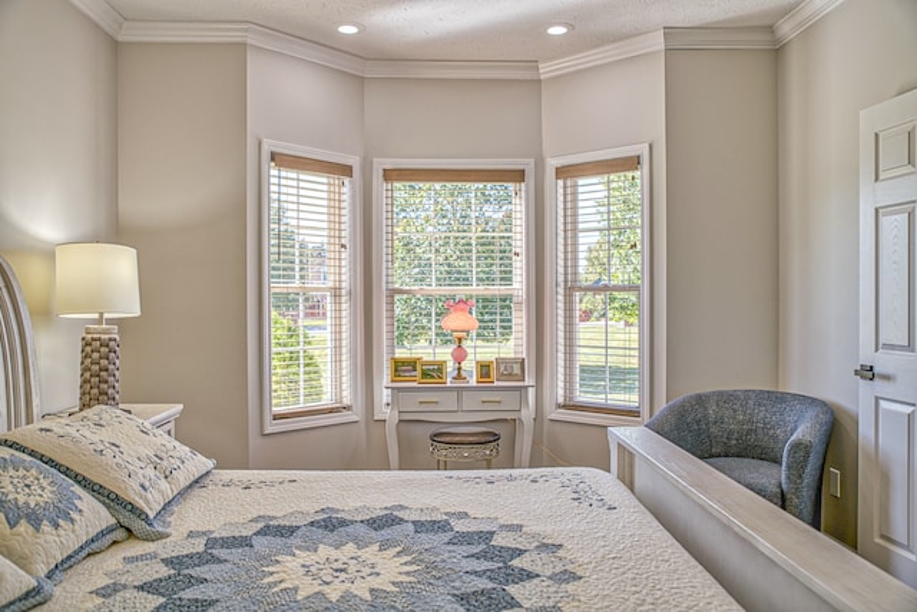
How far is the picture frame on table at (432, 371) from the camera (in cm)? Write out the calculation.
Opposite edges: (417, 371), (447, 371)
Physical span ≈ 17.5 cm
Span in the image = 447 - 417 = 30 px
Focal length ≈ 660 px
Distance = focal length × physical span / span in the image = 660 × 17.5 / 30 = 385.0 cm
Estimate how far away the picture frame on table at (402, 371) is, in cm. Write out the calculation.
Opposite edges: (389, 369), (418, 369)
Physical span ≈ 17.5 cm
Span in the image = 418 - 389 = 29 px
Distance = focal length × physical span / span in the image = 660 × 17.5 / 29 = 398.3 cm
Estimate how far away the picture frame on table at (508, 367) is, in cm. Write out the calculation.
Opposite edges: (495, 369), (525, 369)
Physical span ≈ 18.4 cm
Span in the image = 525 - 495 = 30 px
Distance = focal length × physical span / span in the image = 660 × 18.4 / 30 = 404.8 cm
